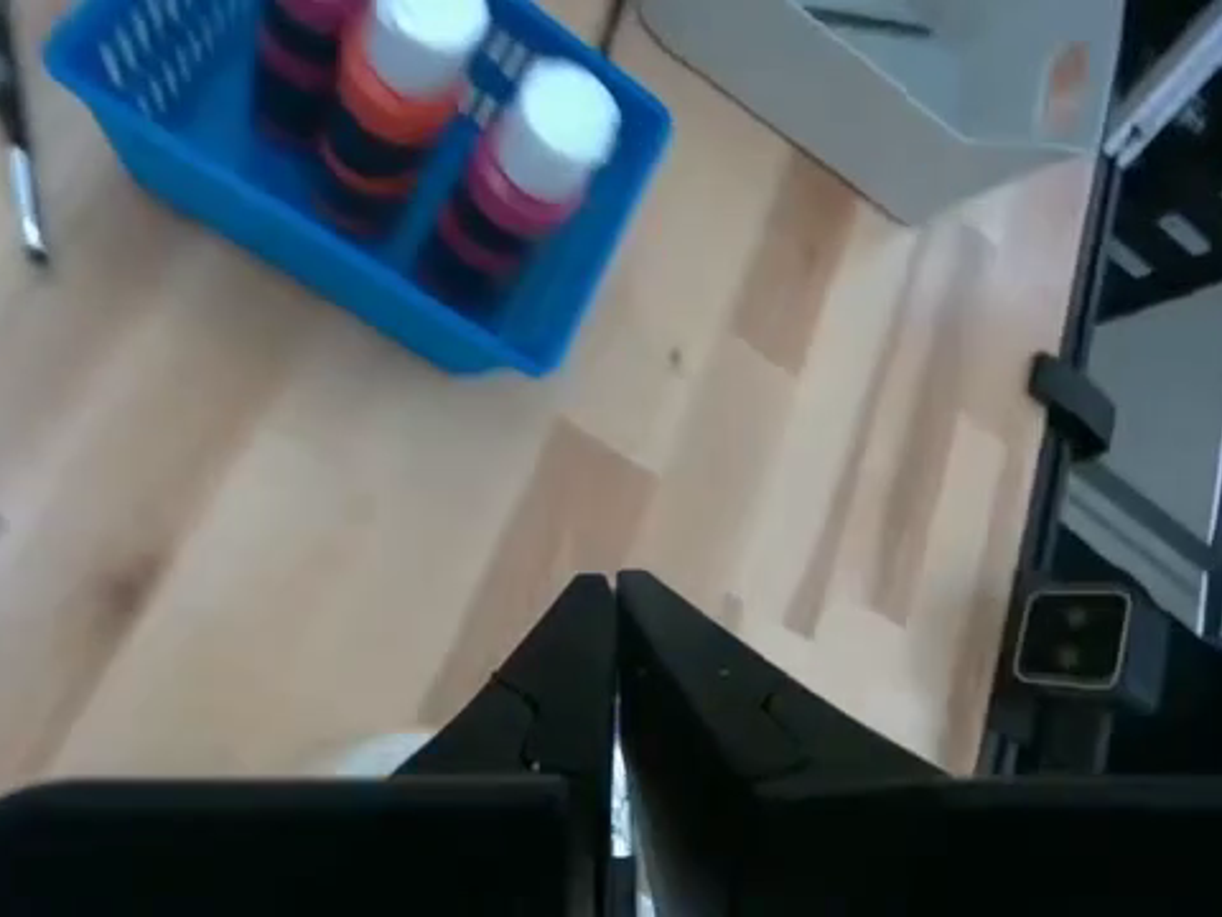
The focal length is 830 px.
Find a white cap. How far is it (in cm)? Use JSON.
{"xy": [558, 123], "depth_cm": 20.4}
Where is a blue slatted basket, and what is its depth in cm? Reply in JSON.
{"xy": [146, 54], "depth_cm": 23.6}
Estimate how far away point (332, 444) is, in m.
0.268
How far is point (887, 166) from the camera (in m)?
0.368
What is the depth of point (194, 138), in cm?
26.9
